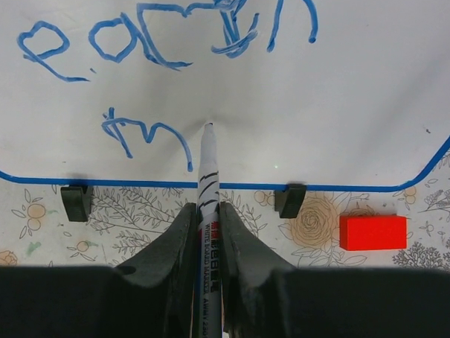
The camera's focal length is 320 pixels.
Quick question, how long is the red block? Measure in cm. 5.3 centimeters
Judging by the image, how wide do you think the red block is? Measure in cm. 2.6 centimeters
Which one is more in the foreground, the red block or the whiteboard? The whiteboard
